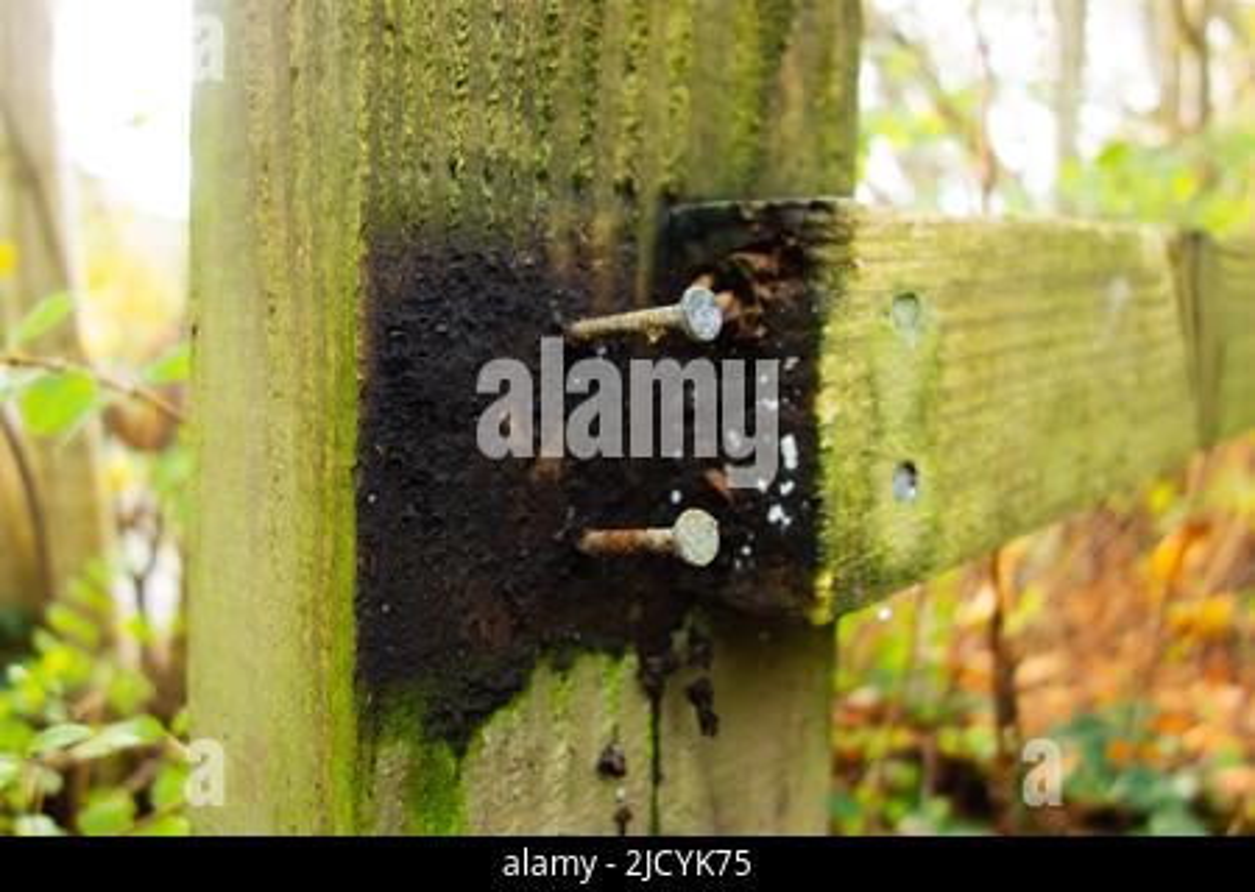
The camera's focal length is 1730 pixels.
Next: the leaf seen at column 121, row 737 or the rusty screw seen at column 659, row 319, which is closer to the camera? the rusty screw
